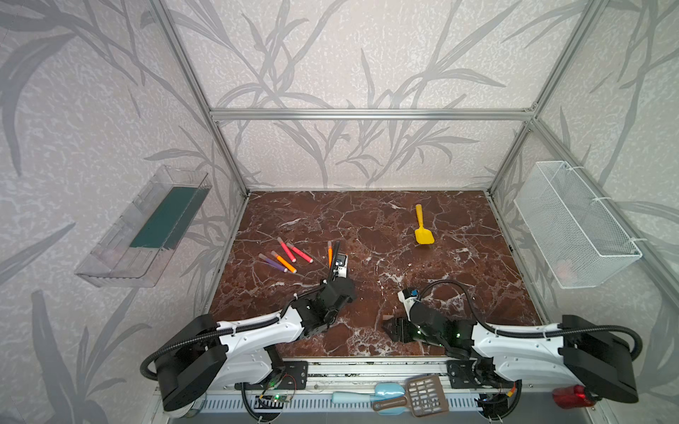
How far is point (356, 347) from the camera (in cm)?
80.7
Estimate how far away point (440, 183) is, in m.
1.272
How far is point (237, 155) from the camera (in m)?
1.120
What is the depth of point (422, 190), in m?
1.242
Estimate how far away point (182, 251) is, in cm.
85.4
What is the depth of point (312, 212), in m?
1.155
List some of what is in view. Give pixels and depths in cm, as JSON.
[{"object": "purple highlighter", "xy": [262, 257], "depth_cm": 100.1}, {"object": "orange highlighter lone", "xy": [293, 269], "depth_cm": 96.5}, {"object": "aluminium front rail", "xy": [326, 372], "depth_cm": 76.5}, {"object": "brown slotted litter scoop", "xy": [426, 396], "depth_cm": 72.4}, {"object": "white wire basket", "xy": [575, 250], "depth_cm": 78.4}, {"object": "yellow plastic scoop", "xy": [423, 236], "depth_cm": 106.0}]
